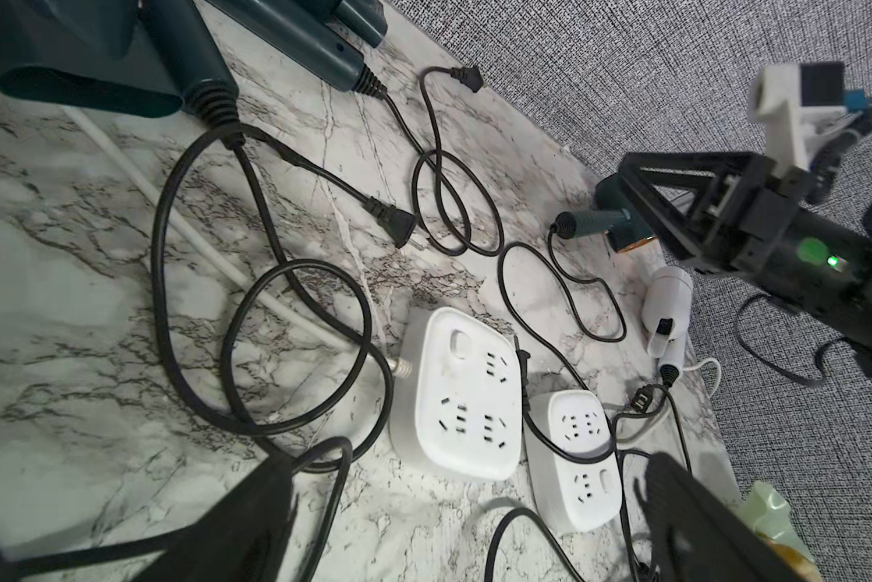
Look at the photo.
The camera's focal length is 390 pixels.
Do you know how far the fingertips are from the black plug near (397,219)? 20.9 centimetres
does the white socket block near (455,423) fall within 20 centimetres of gripper tips yes
